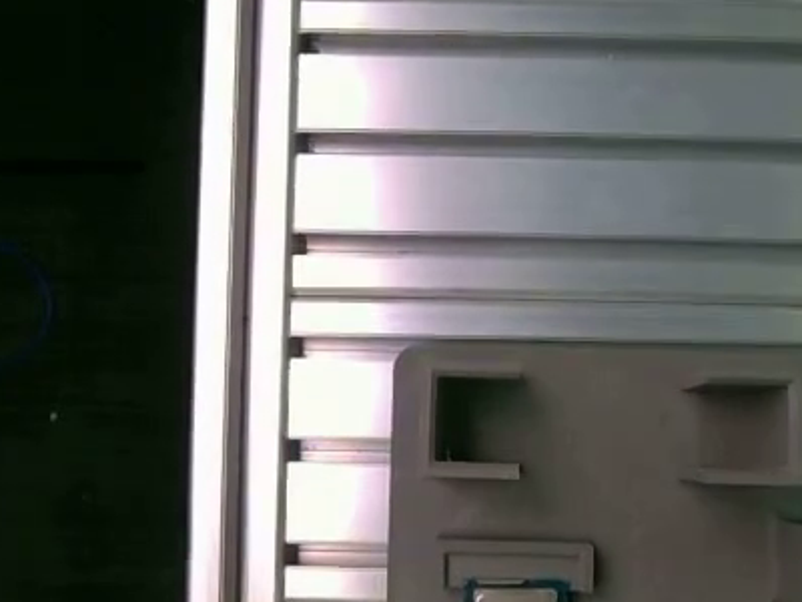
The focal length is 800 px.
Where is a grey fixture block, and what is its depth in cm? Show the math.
Position in the image: (470, 558)
Opposite edges: (443, 563), (591, 568)
Span in pixels = √((591 - 443)² + (568 - 563)²) = 148 px
Real span ≈ 5.3 cm
Distance from the camera = focal length · real span / span in pixels = 800 · 5.3 / 148 = 28.6 cm
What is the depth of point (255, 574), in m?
0.303
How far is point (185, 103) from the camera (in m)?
1.172
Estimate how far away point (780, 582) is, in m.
0.290
